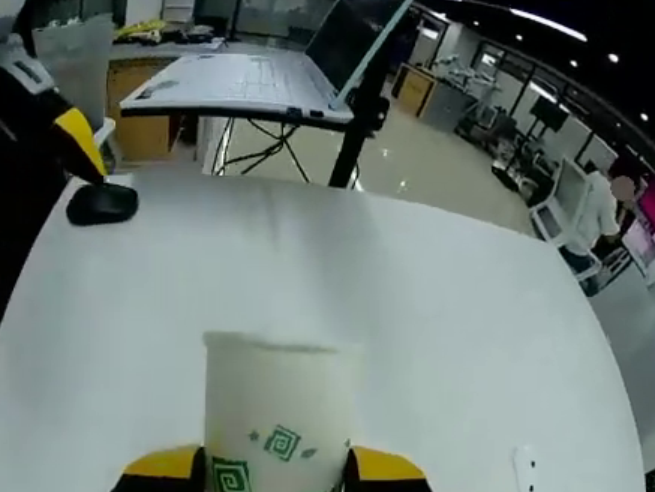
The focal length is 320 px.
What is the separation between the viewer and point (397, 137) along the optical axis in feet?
10.832

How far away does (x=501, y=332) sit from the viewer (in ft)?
1.367

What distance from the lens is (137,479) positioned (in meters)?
0.059

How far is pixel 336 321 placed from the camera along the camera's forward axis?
33.0 centimetres

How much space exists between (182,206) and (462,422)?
1.427 ft

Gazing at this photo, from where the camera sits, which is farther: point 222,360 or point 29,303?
point 29,303

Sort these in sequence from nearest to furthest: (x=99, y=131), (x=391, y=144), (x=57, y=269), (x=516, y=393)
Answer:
1. (x=57, y=269)
2. (x=516, y=393)
3. (x=99, y=131)
4. (x=391, y=144)

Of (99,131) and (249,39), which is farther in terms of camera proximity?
(249,39)

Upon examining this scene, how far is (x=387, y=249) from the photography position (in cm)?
45.2

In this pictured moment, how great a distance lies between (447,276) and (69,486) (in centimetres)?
52.1

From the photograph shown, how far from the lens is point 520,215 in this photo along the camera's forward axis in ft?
10.198

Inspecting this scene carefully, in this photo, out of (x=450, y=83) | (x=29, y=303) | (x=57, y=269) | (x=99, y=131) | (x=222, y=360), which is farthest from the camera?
(x=450, y=83)

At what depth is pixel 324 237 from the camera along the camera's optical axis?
0.425m

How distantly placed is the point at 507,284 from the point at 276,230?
1.399 feet

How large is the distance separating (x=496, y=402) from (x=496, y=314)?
15.7 centimetres

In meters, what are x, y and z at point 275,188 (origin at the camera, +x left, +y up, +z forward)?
(0.078, 0.090, 0.475)

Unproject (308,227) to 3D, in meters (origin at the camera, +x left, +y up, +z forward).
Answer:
(0.026, 0.025, 0.430)

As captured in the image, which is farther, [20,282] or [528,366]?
[528,366]

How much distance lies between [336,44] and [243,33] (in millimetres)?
5260

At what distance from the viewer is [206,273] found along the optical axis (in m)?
0.320

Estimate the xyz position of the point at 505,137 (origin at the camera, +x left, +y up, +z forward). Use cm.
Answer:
(-291.2, 182.9, 430.5)

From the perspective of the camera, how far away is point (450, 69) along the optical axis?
4367 millimetres

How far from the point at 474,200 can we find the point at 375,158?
1028mm
